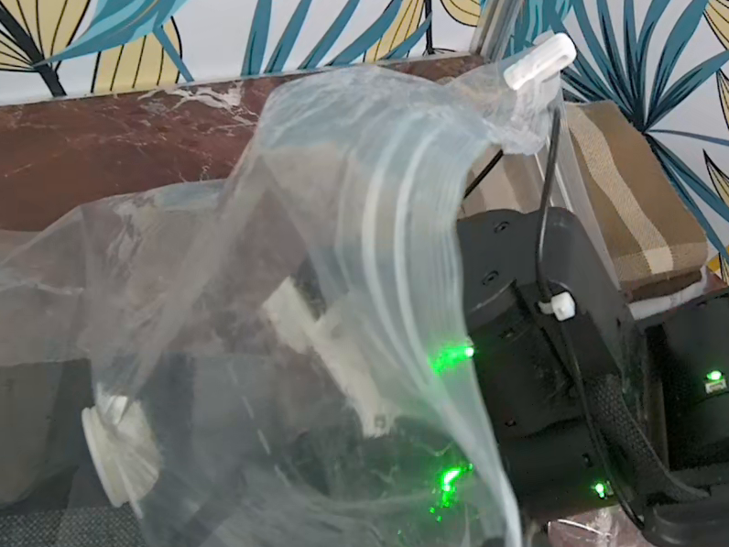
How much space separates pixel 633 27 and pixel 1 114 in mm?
639

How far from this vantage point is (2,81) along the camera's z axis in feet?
1.893

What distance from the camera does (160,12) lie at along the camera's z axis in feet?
1.990

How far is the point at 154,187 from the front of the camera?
1.745ft

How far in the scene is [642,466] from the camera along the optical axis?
0.680 ft

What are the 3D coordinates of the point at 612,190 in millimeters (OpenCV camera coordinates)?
(239, -75, 551)

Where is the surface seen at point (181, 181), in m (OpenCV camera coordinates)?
(-0.138, -0.072, 0.542)

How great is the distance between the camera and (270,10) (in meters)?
0.664

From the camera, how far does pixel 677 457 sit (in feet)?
0.695

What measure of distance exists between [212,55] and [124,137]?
147mm

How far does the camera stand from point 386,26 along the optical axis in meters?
0.764

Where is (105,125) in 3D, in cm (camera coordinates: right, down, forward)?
(-20.4, -12.0, 57.2)

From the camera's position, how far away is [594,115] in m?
0.609

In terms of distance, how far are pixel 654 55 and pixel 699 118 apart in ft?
0.305

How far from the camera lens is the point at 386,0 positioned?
0.738 m
